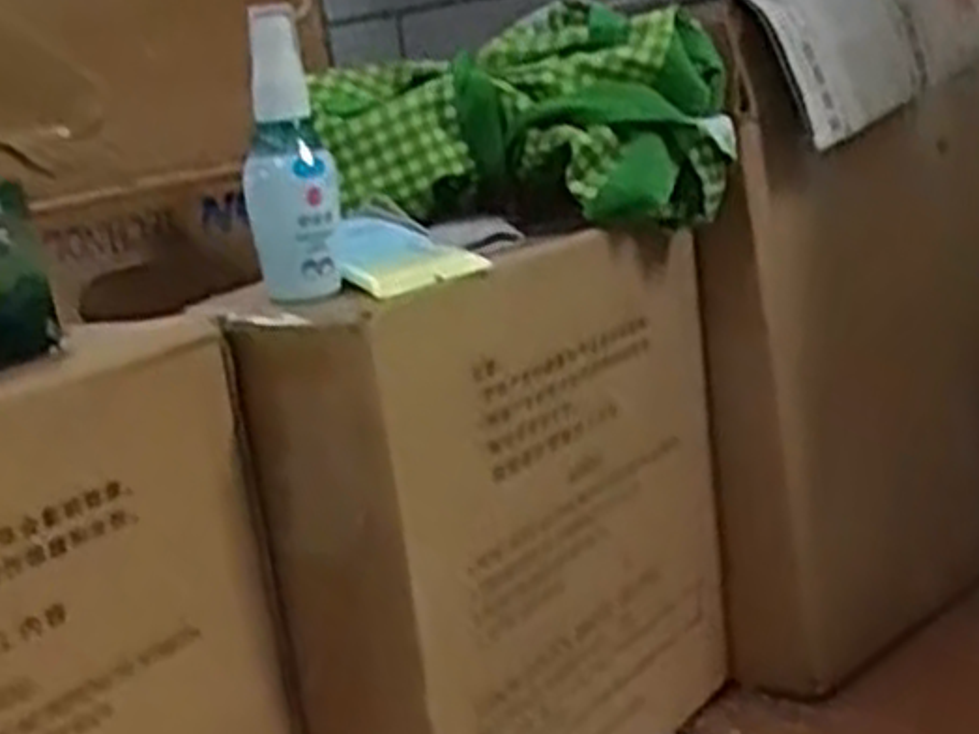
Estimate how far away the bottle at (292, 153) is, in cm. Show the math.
Edges: (273, 2), (306, 302)
True size: about 12.5 cm
Size in pixels = sqrt((306 - 273)^2 + (302 - 2)^2) = 302 px
Focal length: about 1490 px
Depth = focal length * true size / size in pixels = 1490 * 12.5 / 302 = 61.7 cm
